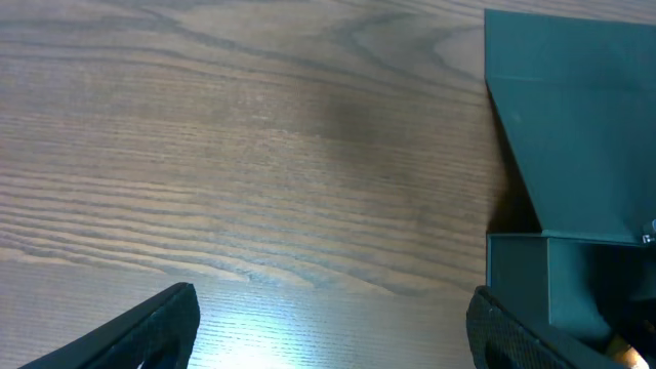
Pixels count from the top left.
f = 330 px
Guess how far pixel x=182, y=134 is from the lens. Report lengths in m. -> 0.324 m
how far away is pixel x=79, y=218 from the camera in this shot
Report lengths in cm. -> 30.8 cm
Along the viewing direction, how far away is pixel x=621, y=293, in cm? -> 31.1 cm
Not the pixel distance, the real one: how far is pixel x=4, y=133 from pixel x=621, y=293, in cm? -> 60.7 cm
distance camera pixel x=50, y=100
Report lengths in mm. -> 324 mm
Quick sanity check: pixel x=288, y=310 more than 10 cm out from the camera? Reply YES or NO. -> YES
